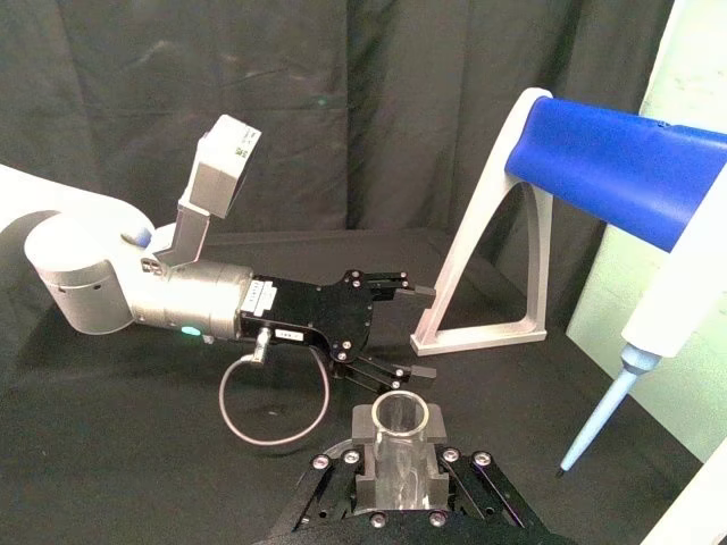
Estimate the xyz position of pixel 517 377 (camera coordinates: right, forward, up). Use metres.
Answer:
(0.166, 0.480, -0.112)

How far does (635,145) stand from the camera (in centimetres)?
29.2

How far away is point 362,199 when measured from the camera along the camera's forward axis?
79.4 cm

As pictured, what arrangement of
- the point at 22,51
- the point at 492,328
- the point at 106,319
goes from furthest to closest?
the point at 22,51 > the point at 492,328 > the point at 106,319

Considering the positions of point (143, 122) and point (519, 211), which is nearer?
point (143, 122)

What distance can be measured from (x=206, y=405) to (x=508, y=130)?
14.63 inches

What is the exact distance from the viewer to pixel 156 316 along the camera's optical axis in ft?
1.068

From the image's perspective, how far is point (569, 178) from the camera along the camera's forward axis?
1.117ft

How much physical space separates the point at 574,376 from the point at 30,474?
19.95 inches

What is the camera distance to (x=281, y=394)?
0.423 m

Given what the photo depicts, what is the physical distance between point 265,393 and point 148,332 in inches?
6.65

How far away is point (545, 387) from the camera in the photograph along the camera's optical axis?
0.468m

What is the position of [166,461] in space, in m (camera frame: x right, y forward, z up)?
(-0.155, 0.351, -0.149)

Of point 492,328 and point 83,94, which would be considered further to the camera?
point 83,94

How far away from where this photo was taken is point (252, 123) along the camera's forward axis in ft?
2.250

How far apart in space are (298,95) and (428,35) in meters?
0.219

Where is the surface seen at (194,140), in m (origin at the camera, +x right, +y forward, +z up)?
(-0.259, 0.687, 0.206)

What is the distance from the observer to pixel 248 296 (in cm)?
33.7

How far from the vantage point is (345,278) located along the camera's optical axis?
367 millimetres

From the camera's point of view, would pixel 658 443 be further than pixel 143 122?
No

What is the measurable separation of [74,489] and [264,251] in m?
0.435

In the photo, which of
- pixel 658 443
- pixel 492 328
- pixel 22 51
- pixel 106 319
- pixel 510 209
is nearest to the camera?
pixel 106 319

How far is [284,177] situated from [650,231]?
57.2 cm
